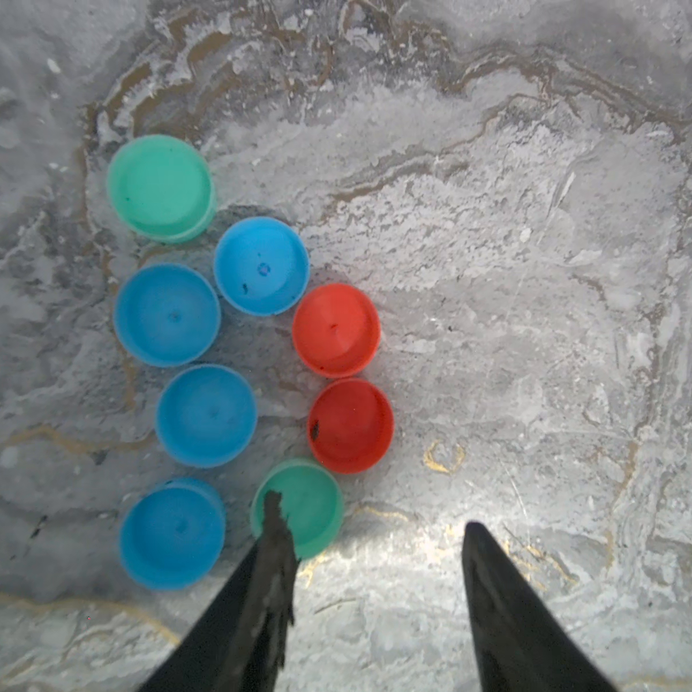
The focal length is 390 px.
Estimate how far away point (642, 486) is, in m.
0.149
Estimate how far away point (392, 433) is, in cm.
11.9
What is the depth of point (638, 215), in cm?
15.0
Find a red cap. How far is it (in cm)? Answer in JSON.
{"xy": [349, 431], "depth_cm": 12.0}
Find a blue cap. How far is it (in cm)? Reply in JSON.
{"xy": [172, 531], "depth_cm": 10.7}
